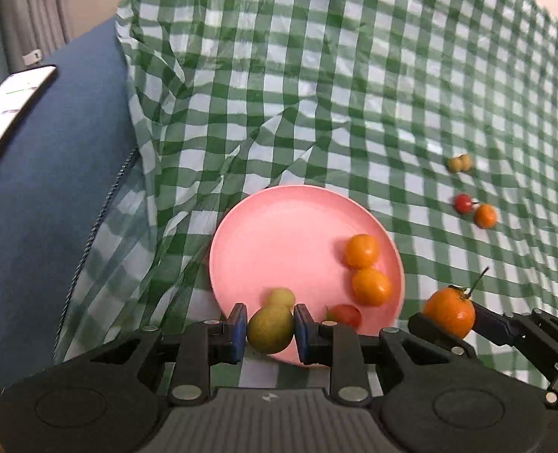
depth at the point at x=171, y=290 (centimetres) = 23.8
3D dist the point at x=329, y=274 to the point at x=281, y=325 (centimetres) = 16.8
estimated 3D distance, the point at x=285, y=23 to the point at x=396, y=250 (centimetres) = 41.1
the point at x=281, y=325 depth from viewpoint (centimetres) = 12.5
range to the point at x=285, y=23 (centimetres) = 39.9
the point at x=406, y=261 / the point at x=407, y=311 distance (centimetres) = 6.3
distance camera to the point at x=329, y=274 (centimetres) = 28.5
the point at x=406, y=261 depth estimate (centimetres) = 31.1
